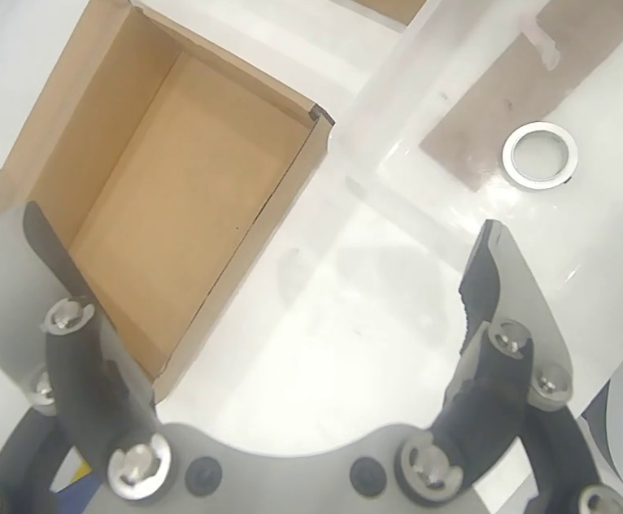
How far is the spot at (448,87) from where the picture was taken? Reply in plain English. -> In this image, the depth of the spot at (448,87) is roughly 30.9 centimetres.
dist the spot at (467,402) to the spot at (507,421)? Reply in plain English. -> The real-world distance between the spot at (467,402) and the spot at (507,421) is approximately 0.7 centimetres.
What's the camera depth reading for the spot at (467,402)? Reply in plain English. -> The spot at (467,402) appears at a camera distance of 7.9 centimetres.
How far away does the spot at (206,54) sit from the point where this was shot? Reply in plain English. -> In camera coordinates, the spot at (206,54) has a depth of 32.9 centimetres.
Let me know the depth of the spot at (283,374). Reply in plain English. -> From the viewpoint of this photo, the spot at (283,374) is 36.2 centimetres away.
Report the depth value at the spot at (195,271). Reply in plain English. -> The depth of the spot at (195,271) is 38.7 centimetres.
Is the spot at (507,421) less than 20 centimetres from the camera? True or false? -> true
